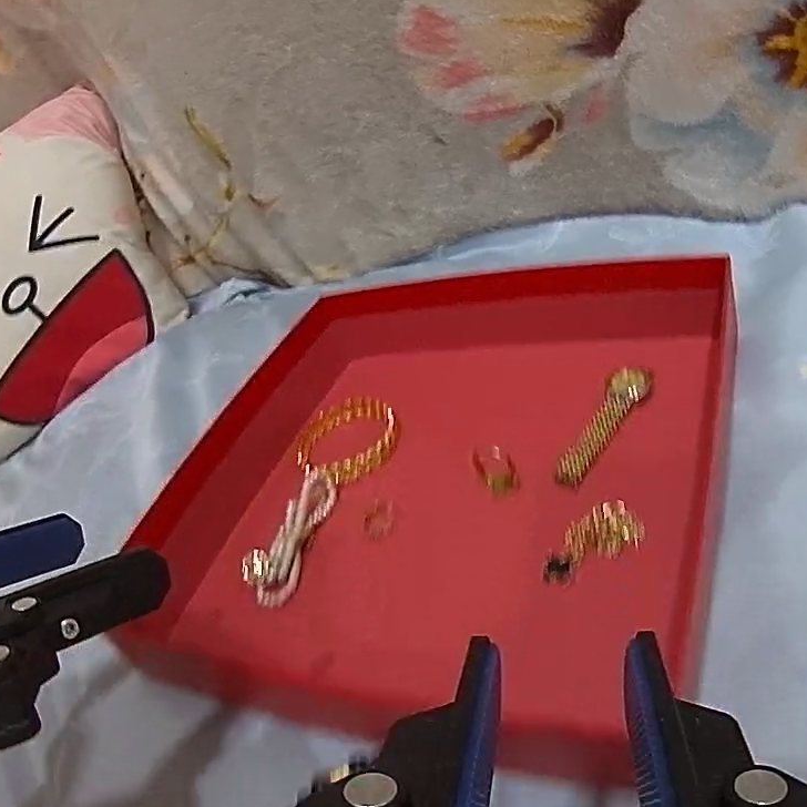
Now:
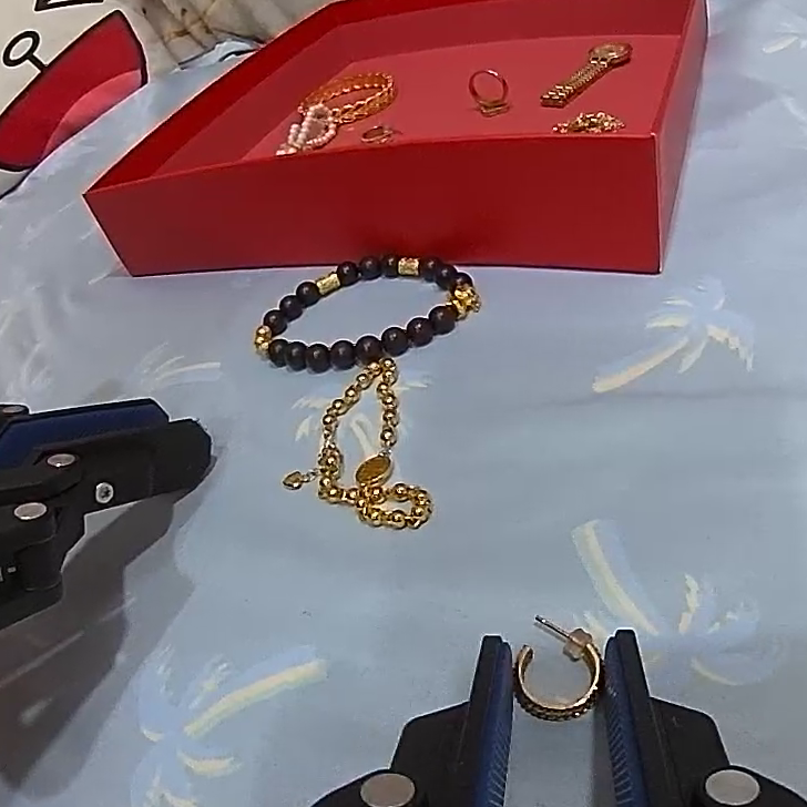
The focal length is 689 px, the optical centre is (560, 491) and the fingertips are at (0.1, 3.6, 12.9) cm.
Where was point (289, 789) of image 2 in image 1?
out of view
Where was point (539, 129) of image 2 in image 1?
[553, 531]
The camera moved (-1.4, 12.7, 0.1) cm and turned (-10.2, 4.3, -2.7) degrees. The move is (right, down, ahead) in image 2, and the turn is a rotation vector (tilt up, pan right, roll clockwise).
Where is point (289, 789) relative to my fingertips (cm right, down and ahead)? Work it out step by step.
In image 1: out of view, so can't triangulate
Depth: about 11.7 cm
Right of the camera: about -5.2 cm
Down from the camera: about 5.8 cm
Offset = (right, down, depth) - fingertips = (-5.2, 5.8, 11.7) - (0.1, 3.6, 12.9) = (-5.3, 2.2, -1.2) cm
If I closed now, would that point be between the fingertips? no
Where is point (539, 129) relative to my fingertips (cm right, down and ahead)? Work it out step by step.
In image 1: (553, 531)
Lens distortion: too large to triangulate
Depth: about 27.8 cm
Right of the camera: about -1.0 cm
Down from the camera: about -16.2 cm
Offset = (right, down, depth) - fingertips = (-1.0, -16.2, 27.8) - (0.1, 3.6, 12.9) = (-1.1, -19.8, 14.9) cm
If I closed now, would that point be between the fingertips? no
